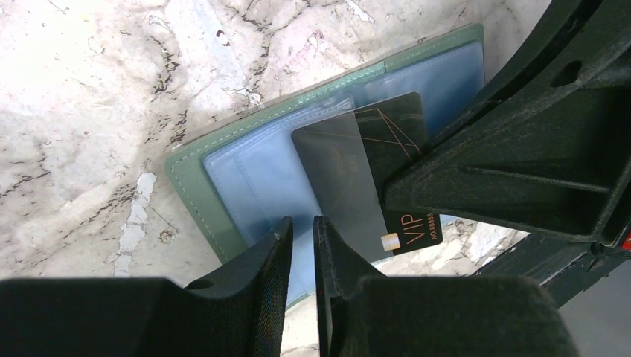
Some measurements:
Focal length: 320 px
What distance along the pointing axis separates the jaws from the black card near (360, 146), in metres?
0.019 metres
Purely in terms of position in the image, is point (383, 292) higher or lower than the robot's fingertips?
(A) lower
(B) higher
A
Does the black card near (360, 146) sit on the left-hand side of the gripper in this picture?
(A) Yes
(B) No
B
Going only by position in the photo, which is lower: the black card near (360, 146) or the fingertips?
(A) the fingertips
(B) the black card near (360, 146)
A
